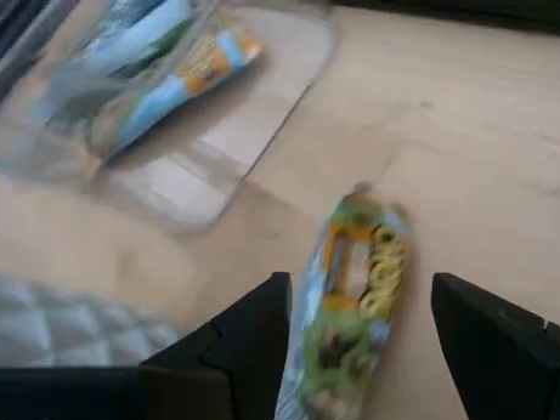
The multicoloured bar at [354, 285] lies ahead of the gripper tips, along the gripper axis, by 0.03 m.
